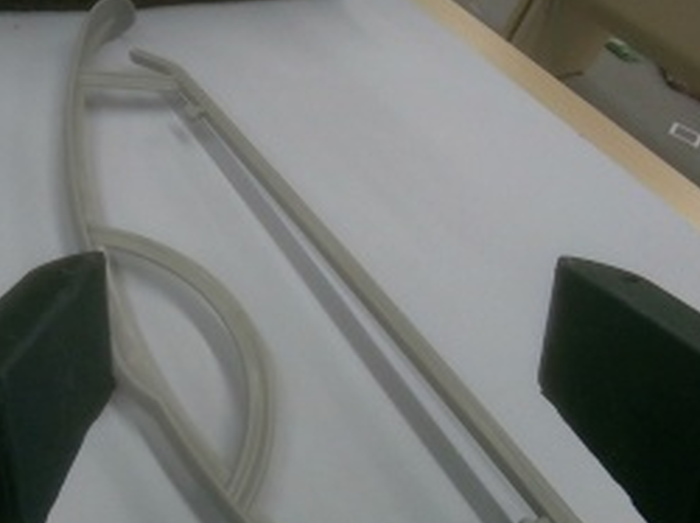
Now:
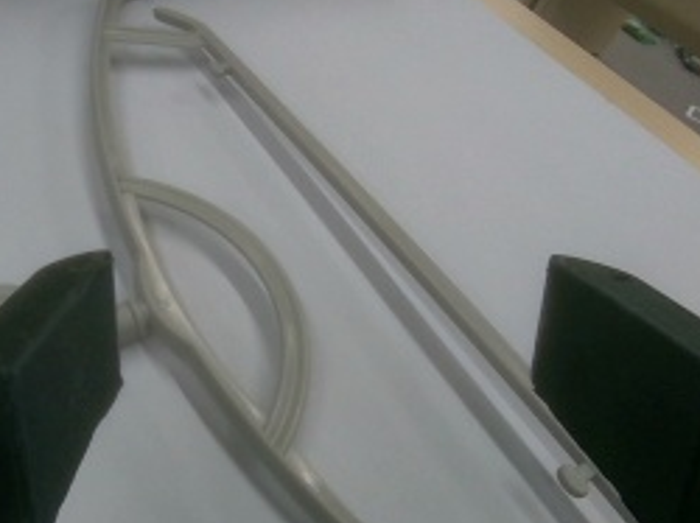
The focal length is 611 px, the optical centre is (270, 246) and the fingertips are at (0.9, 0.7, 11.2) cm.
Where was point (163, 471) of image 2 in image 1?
out of view
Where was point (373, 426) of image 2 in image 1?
[338, 479]
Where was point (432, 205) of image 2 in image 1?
[402, 248]
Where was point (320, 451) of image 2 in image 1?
[285, 508]
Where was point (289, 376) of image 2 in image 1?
[254, 427]
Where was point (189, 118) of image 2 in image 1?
[162, 162]
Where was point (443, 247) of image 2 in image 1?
[412, 292]
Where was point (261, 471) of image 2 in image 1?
out of view
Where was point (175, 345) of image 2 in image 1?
[140, 398]
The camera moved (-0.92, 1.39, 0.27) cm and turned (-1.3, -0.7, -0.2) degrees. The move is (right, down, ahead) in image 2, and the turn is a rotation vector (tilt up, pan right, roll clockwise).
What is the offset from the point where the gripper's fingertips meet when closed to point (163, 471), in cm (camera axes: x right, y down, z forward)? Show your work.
Same point in image 1: out of view, so can't triangulate
Depth by eye ≈ 17.9 cm
Right of the camera = (x − centre x) × depth ÷ focal length = (163 − 270) × 17.9 ÷ 611 = -3.1 cm
Down from the camera = (y − centre y) × depth ÷ focal length = (471 − 246) × 17.9 ÷ 611 = 6.6 cm
Offset = (right, down, depth) − fingertips = (-3.1, 6.6, 17.9) − (0.9, 0.7, 11.2) = (-4.0, 5.9, 6.7) cm
Would closing now pinch that exact spot? no
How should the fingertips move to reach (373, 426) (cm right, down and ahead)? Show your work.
Same point in image 1: (338, 479)
Lens distortion: small
Without the rotation = (338, 479) rotated by (1.3, 0.7, 0.2) degrees = (344, 464)
Shift in y = 464 − 426 = 38 px
Pixels from centre = 464 − 246 = 218 px
Depth = (focal length × move down − pixels from centre × move ahead) ÷ shift = (611 × 1.39 − 218 × 0.27) ÷ 38 = (849.29 − 58.86) ÷ 38 = 790.43 ÷ 38 = 20.8 cm
Right of the camera = (x − centre x) × depth ÷ focal length = (373 − 270) × 20.8 ÷ 611 = 3.5 cm
Down from the camera = (y − centre y) × depth ÷ focal length = (426 − 246) × 20.8 ÷ 611 = 6.1 cm
Offset = (right, down, depth) − fingertips = (3.5, 6.1, 20.8) − (0.9, 0.7, 11.2) = (2.6, 5.4, 9.6) cm
Would closing now pinch that exact spot? no
